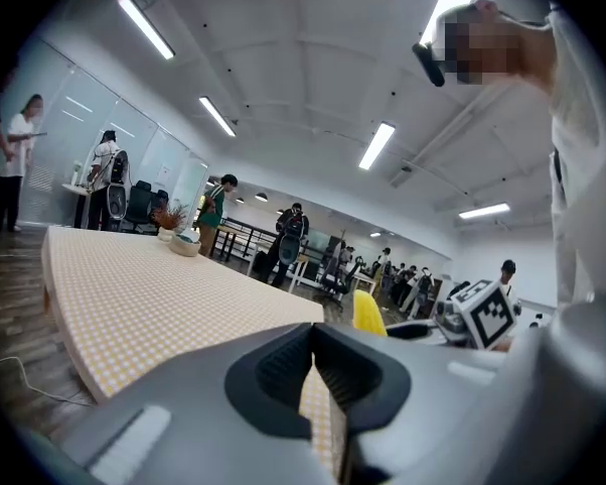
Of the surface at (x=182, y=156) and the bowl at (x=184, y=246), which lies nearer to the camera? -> The bowl at (x=184, y=246).
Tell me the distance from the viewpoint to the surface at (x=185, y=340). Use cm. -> Around 26.2 centimetres.
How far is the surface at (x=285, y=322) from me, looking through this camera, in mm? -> Around 520 millimetres.
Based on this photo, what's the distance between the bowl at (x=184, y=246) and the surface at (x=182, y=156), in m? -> Around 3.950 metres.
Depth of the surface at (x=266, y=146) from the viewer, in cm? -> Around 406.9 centimetres.
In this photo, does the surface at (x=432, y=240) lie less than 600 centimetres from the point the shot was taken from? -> Yes.
